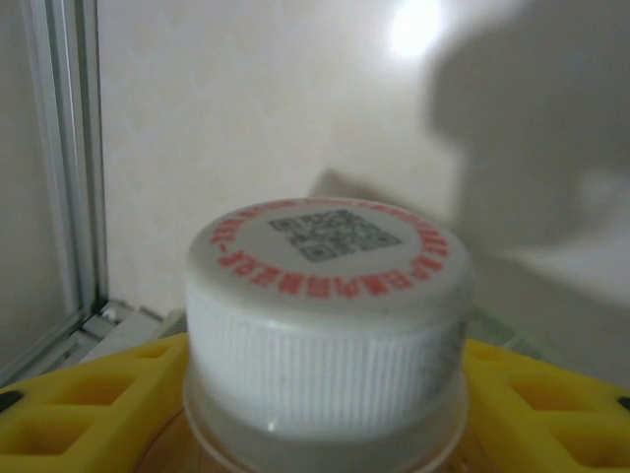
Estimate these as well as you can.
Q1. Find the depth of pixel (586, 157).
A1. Estimated at 9.7 inches.

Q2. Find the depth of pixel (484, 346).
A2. Estimated at 3.3 inches.

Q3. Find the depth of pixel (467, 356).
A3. Estimated at 3.1 inches.

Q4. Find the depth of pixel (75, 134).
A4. Estimated at 14.1 inches.

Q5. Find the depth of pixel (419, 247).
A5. Estimated at 2.8 inches.

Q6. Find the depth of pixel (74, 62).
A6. Estimated at 12.7 inches.

